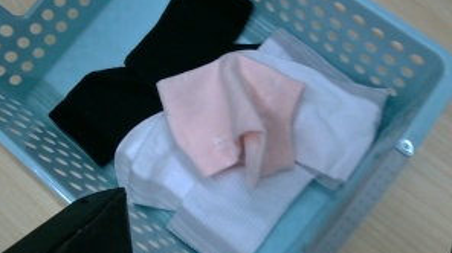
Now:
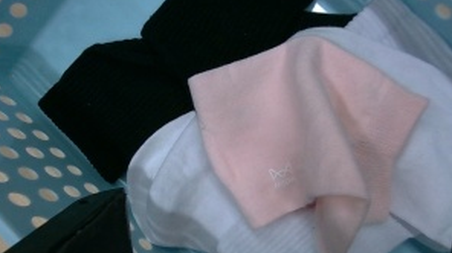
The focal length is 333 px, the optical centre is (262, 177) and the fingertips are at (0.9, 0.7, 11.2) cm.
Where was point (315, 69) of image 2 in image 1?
[236, 70]
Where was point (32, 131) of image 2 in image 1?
[45, 132]
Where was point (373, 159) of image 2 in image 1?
[276, 122]
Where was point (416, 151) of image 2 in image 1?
[304, 116]
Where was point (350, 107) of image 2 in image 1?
[258, 92]
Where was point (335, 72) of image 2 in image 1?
[248, 72]
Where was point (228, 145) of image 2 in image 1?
[184, 124]
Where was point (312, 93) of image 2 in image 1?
[234, 85]
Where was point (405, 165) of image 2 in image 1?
[299, 126]
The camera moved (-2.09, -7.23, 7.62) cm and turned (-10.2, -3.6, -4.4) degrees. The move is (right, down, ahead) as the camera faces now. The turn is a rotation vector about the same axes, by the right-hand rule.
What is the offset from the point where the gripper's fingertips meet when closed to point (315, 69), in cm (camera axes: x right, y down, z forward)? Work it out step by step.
Match in image 1: (236, 70)
Lens distortion: small
With the camera's turn undone = (236, 70) rotated by (10.2, 3.6, 4.4) degrees = (267, -1)
Disparity in y = -1 − 69 = -70 px
Pixels from centre = -1 − 177 = -178 px
Depth = (focal length × move down − pixels from centre × move ahead) / disparity = (333 × (-7.23) − (-178) × 7.62) / (-70) = (-2407.59 − (-1356.36)) / (-70) = -1051.23 / (-70) = 15.0 cm
Right of the camera = (x − centre x) × depth / focal length = (315 − 262) × 15.0 / 333 = 2.4 cm
Down from the camera = (y − centre y) × depth / focal length = (69 − 177) × 15.0 / 333 = -4.9 cm
Offset = (right, down, depth) − fingertips = (2.4, -4.9, 15.0) − (0.9, 0.7, 11.2) = (1.5, -5.6, 3.8) cm
Between the fingers? no
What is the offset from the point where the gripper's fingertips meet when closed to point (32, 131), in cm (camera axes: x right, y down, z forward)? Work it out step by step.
Match in image 1: (45, 132)
Lens distortion: small
With the camera's turn undone = (45, 132) rotated by (10.2, 3.6, 4.4) degrees = (71, 56)
Disparity in y = 56 − 131 = -75 px
Pixels from centre = 56 − 177 = -121 px
Depth = (focal length × move down − pixels from centre × move ahead) / disparity = (333 × (-7.23) − (-121) × 7.62) / (-75) = (-2407.59 − (-922.02)) / (-75) = -1485.57 / (-75) = 19.8 cm
Right of the camera = (x − centre x) × depth / focal length = (32 − 262) × 19.8 / 333 = -13.7 cm
Down from the camera = (y − centre y) × depth / focal length = (131 − 177) × 19.8 / 333 = -2.7 cm
Offset = (right, down, depth) − fingertips = (-13.7, -2.7, 19.8) − (0.9, 0.7, 11.2) = (-14.6, -3.4, 8.6) cm
Between the fingers? no
